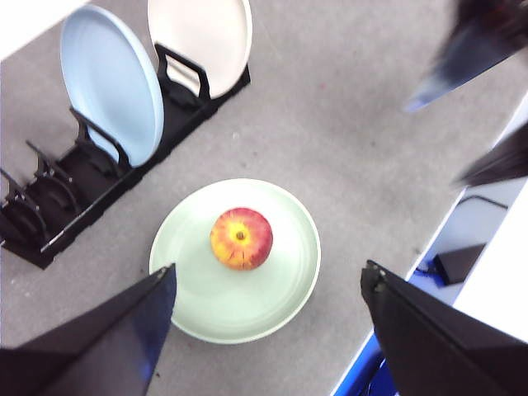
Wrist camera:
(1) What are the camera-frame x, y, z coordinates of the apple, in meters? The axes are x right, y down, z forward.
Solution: [-0.031, 0.043, 0.406]
